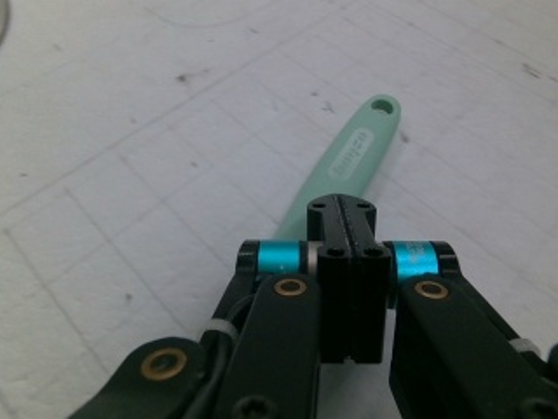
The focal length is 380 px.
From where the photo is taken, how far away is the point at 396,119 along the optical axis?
136mm

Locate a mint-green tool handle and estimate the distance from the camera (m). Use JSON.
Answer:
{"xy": [360, 152], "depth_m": 0.126}

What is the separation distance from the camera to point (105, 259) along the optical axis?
0.368ft

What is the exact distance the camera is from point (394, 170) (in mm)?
130

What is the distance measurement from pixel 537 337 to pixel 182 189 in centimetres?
11.4

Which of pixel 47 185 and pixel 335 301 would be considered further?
pixel 47 185

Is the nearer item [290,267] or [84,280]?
[290,267]

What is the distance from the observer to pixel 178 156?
0.132 metres

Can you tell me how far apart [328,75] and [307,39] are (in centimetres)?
2.6

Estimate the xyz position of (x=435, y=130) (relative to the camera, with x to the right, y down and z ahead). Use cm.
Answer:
(5.9, -3.0, 13.9)

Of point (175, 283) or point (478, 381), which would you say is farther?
point (175, 283)

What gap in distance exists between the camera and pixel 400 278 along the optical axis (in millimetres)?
72

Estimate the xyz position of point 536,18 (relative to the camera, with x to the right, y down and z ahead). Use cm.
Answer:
(12.7, -9.4, 17.8)

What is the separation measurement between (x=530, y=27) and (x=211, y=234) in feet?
0.591

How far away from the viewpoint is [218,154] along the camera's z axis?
0.133 metres

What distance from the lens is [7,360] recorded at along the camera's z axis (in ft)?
0.321

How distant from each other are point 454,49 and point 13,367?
0.636 ft

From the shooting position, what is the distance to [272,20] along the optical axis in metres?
0.175
